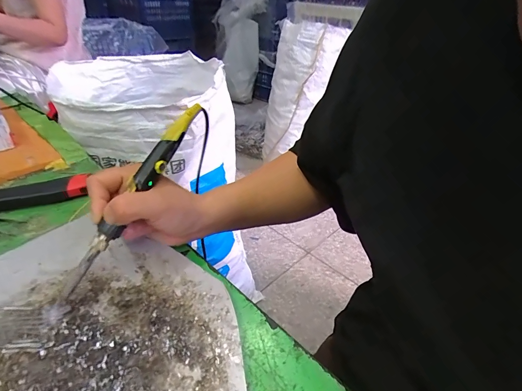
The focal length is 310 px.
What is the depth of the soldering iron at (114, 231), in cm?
27.1
